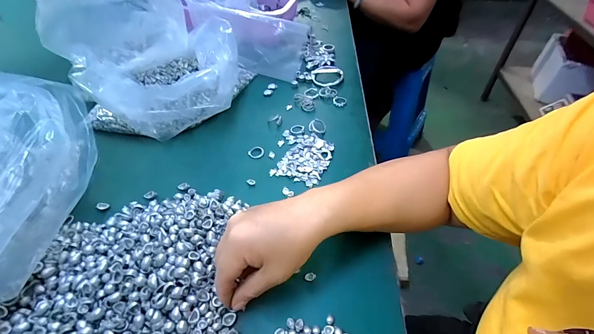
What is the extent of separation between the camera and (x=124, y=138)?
45.8 centimetres

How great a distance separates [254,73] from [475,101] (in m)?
1.358

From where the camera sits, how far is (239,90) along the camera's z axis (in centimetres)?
51.5

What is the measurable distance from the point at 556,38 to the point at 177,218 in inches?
58.45

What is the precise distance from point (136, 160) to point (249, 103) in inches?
7.81

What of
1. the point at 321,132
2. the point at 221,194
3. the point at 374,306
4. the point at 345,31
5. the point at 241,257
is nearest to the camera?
the point at 241,257

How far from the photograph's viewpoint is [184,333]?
0.883 ft

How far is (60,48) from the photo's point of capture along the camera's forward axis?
438 mm

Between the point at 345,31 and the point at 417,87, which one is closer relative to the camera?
the point at 345,31

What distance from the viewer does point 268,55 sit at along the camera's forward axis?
56.3cm

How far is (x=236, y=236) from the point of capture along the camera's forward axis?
0.244 meters

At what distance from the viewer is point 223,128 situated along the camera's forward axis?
0.460 m

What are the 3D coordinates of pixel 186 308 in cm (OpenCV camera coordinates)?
(-10.1, 13.0, 28.0)

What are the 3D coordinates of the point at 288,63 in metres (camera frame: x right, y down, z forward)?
(-0.015, -0.201, 0.569)

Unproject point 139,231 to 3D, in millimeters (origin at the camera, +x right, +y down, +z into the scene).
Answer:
(-168, 69, 327)

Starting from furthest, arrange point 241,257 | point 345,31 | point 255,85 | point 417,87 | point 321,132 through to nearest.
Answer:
point 417,87 > point 345,31 > point 255,85 > point 321,132 > point 241,257

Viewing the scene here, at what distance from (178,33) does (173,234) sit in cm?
30.5

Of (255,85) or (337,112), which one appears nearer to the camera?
(337,112)

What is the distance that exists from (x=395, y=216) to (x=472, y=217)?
0.240ft

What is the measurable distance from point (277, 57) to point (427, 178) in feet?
1.257

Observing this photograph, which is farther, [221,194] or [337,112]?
[337,112]

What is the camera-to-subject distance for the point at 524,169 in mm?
231

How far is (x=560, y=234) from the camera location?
7.65 inches
